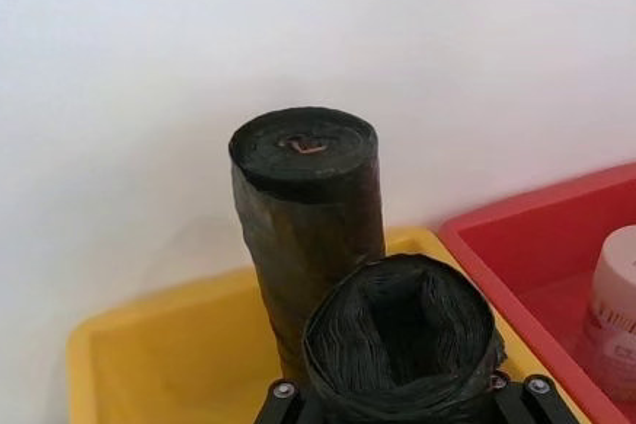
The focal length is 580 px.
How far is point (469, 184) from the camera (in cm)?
31.5
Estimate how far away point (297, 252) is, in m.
0.180
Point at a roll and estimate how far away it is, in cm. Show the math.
Position in the image: (306, 161)
Edges: (249, 249), (381, 235)
Span in pixels = sqrt((381 - 249)**2 + (249 - 235)**2) = 133 px
Actual span ~ 4.4 cm
Depth = focal length * actual span / span in pixels = 580 * 4.4 / 133 = 19.2 cm
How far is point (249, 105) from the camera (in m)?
0.239
